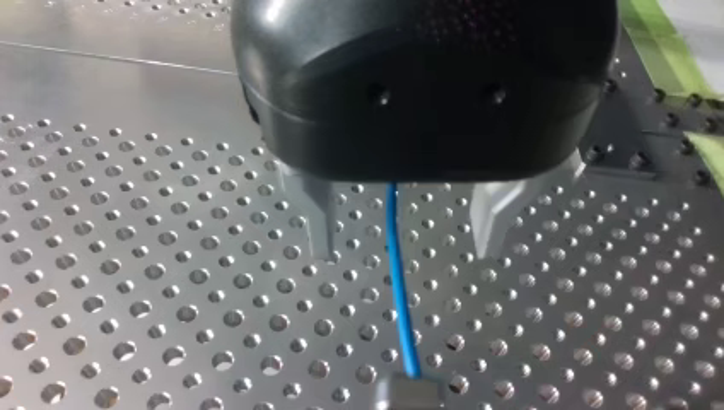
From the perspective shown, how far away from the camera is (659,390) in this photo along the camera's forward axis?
0.234 meters

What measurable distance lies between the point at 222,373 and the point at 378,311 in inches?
2.88

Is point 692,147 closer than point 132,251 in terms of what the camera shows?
No

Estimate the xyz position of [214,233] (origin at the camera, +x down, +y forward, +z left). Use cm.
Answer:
(0.6, 25.9, 7.7)

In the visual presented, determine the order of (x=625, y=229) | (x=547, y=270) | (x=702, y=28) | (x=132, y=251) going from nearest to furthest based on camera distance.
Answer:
(x=132, y=251)
(x=547, y=270)
(x=625, y=229)
(x=702, y=28)

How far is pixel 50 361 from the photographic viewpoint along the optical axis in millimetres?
208

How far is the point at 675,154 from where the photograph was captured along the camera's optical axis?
34.9 cm

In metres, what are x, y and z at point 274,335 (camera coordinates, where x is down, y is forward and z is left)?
(0.050, 0.227, 0.041)

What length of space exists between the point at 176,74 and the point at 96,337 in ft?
0.616

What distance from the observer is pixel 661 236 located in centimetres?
29.7

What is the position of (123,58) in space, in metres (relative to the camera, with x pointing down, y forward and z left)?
(-0.106, 0.342, 0.160)

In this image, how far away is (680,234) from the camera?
0.300m

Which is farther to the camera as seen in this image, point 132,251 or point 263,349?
point 132,251

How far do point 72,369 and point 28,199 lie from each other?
10.1 centimetres

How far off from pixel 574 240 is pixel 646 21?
301 millimetres

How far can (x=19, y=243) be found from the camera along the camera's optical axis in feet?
0.792

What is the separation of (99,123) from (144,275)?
114 millimetres

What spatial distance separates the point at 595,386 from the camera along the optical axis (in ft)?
0.759

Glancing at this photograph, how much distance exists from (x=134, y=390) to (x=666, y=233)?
286 mm

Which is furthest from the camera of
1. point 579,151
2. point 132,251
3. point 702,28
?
point 702,28

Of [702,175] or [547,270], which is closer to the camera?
[547,270]

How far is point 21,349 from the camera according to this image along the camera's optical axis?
21.0 cm

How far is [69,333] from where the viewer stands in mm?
217
